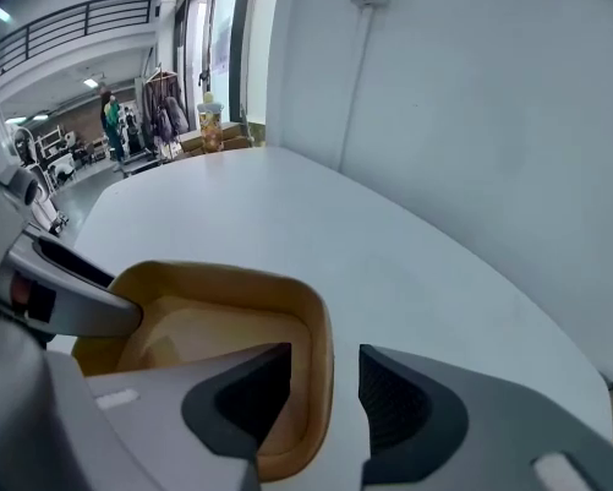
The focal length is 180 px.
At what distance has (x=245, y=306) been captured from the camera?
0.129 metres

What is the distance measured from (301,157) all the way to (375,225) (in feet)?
1.305

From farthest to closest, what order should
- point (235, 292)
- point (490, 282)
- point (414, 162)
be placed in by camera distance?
1. point (414, 162)
2. point (490, 282)
3. point (235, 292)

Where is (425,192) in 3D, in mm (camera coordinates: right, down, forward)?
(266, -124, 364)

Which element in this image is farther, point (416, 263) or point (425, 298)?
point (416, 263)

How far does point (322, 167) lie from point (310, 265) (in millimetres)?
392

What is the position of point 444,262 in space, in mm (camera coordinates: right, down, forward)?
(218, 25, 244)

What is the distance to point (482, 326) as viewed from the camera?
15.9 centimetres

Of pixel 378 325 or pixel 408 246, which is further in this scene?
pixel 408 246

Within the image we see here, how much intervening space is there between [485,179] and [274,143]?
68.1cm

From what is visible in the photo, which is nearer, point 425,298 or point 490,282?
point 425,298

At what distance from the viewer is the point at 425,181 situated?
1.167ft

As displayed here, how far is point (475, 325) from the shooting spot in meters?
0.161

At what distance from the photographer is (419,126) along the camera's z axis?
32.1cm

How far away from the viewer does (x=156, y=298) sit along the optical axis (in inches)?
5.06

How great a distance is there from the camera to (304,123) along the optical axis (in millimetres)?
557

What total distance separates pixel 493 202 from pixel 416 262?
230 millimetres

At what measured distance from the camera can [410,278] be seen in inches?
8.53

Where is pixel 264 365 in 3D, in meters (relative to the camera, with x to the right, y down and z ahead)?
(-0.019, 0.050, 0.069)

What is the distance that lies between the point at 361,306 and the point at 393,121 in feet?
1.382

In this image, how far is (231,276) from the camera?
0.122 metres

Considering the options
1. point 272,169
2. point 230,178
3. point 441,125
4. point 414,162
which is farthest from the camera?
point 272,169

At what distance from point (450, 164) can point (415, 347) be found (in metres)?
0.362
